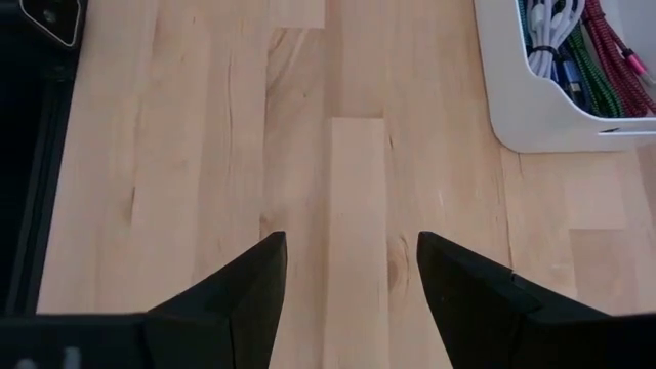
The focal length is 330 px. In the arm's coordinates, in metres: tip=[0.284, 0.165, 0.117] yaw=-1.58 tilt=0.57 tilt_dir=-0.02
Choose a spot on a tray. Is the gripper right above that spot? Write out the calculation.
Tray: pixel (555, 122)
Where the gripper would land: (339, 252)
Offset right in the picture ~ 0.133 m
Offset up in the picture ~ 0.079 m
Picture right, in the arm's axes = (cos(yaw), sin(yaw)) = (cos(-1.58), sin(-1.58)) = (-0.009, -1.000)
Picture up, in the arm's axes = (-sin(yaw), cos(yaw)) = (1.000, -0.009)
Move = offset right * picture right + offset up * picture up = 0.133 * (-0.009, -1.000) + 0.079 * (1.000, -0.009) = (0.078, -0.134) m
New position = tip + move = (0.284, 0.165) + (0.078, -0.134) = (0.362, 0.031) m
Distance to move = sqrt(0.078**2 + (-0.134)**2) = 0.155 m
Lined up (within 0.02 m)? 0.155 >= 0.02, so no
